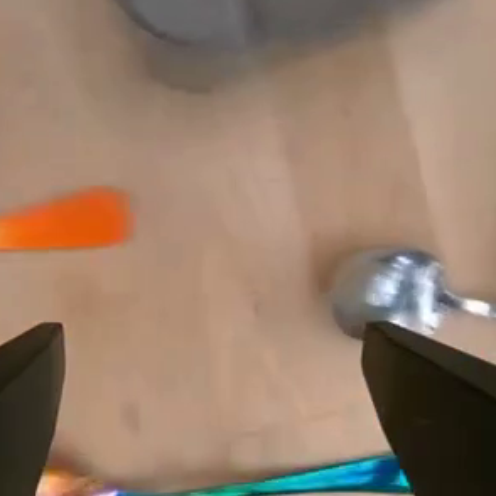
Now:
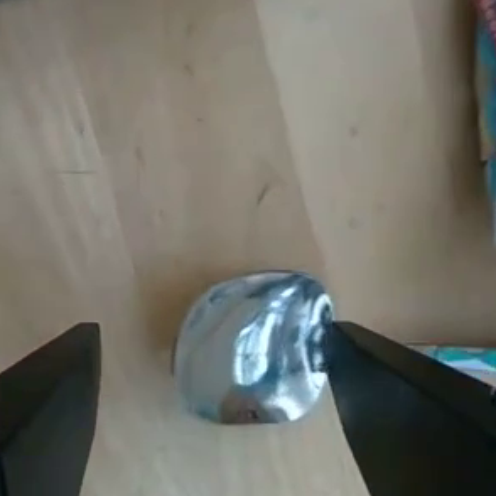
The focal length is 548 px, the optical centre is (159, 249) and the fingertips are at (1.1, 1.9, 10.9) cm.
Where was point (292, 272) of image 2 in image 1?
[411, 247]
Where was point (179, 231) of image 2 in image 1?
[336, 217]
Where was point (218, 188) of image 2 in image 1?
[363, 190]
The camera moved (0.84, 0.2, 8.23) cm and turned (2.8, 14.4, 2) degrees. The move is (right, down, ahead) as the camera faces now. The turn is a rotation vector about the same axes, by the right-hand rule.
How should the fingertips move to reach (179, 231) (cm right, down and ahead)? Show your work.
In image 1: (336, 217)
Lens distortion: small, but there's too little parallax to triangulate reliably
Depth by eye: about 13.0 cm
Right of the camera = (x - centre x) * depth / focal length = (179 - 159) * 13.0 / 548 = 0.5 cm
Down from the camera = (y - centre y) * depth / focal length = (231 - 249) * 13.0 / 548 = -0.4 cm
From the fingertips = (right, down, depth) - fingertips = (0.5, -0.4, 13.0) - (1.1, 1.9, 10.9) = (-0.6, -2.3, 2.1) cm
Between the fingers? no
